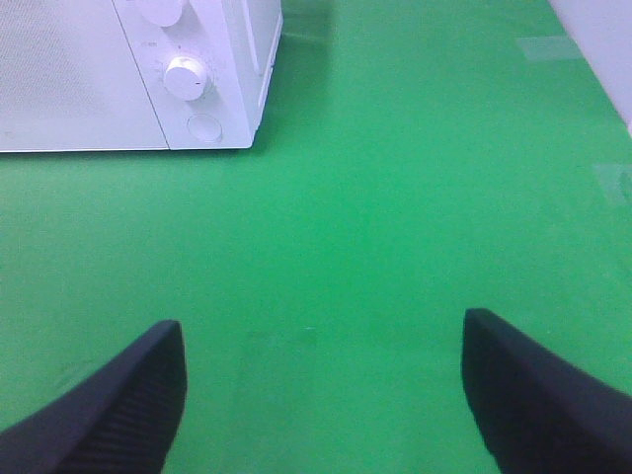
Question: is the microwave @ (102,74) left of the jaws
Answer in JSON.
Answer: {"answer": true}

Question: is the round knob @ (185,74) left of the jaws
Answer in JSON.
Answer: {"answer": true}

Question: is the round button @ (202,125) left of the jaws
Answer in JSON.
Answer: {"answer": true}

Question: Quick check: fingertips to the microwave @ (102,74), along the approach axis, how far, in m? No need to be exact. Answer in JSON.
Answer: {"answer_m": 0.39}

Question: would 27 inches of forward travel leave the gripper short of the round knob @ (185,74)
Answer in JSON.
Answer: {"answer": false}

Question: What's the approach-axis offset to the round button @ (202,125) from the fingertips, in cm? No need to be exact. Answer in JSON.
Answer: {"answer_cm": 41}

